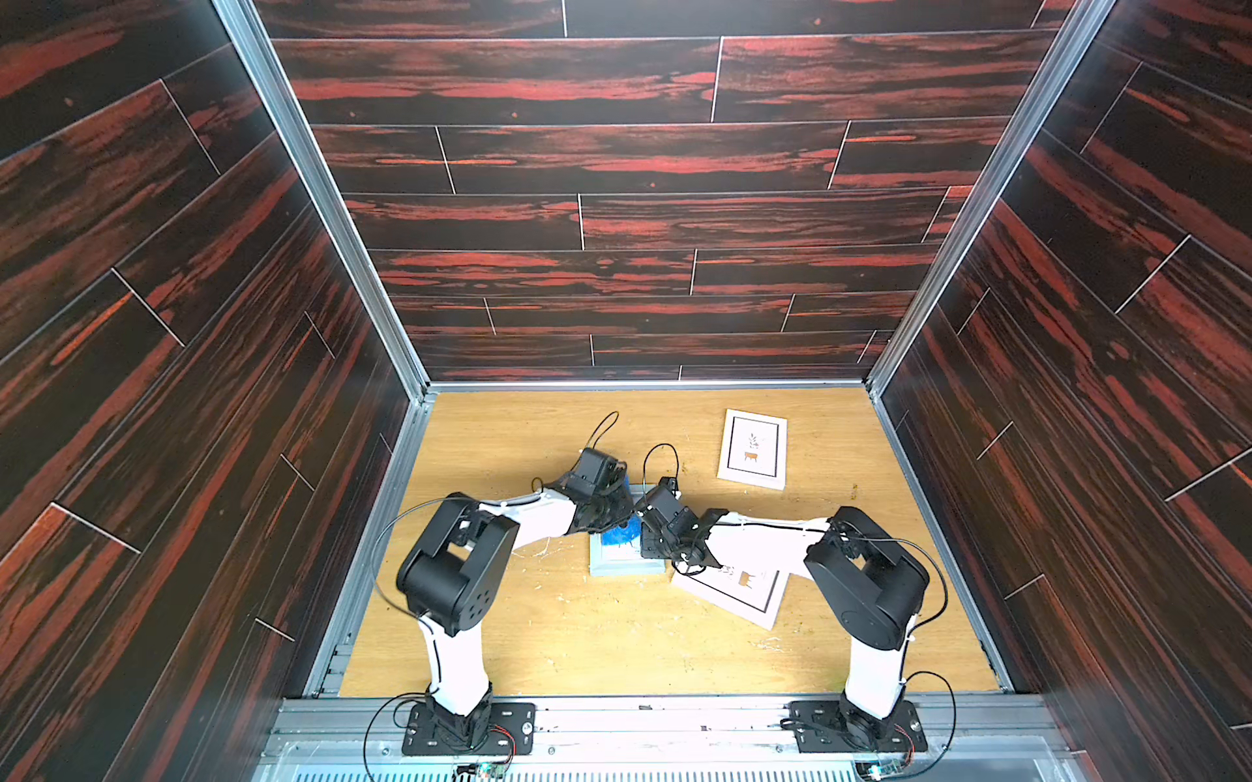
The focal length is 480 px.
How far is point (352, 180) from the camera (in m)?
0.857
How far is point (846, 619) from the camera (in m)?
0.511
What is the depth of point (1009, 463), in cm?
82.3
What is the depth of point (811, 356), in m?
1.198
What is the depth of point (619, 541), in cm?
92.9
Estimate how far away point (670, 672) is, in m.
0.811
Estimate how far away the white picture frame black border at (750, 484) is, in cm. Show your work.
Opposite edges: (716, 476), (785, 492)
True size: about 14.9 cm
Size in pixels = sqrt((785 - 716)^2 + (492 - 476)^2) = 71 px
Distance from the camera = focal length * true size / size in pixels = 480 * 14.9 / 71 = 100.7 cm
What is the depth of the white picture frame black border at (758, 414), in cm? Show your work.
Opposite edges: (727, 408), (789, 420)
True size: about 14.5 cm
Size in pixels = sqrt((789 - 727)^2 + (420 - 408)^2) = 63 px
Distance from the camera = focal length * true size / size in pixels = 480 * 14.5 / 63 = 110.5 cm
